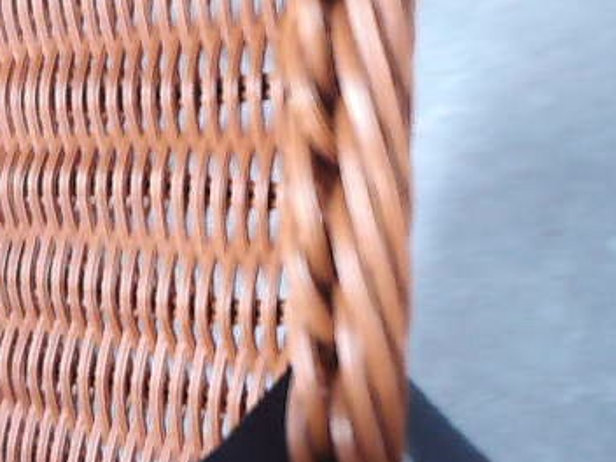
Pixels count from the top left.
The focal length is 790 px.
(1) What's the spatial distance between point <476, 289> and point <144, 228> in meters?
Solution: 0.311 m
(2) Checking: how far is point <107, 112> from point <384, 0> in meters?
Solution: 0.135 m
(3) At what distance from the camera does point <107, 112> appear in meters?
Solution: 0.206 m
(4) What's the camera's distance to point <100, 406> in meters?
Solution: 0.205 m
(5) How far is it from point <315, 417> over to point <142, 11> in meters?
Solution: 0.139 m
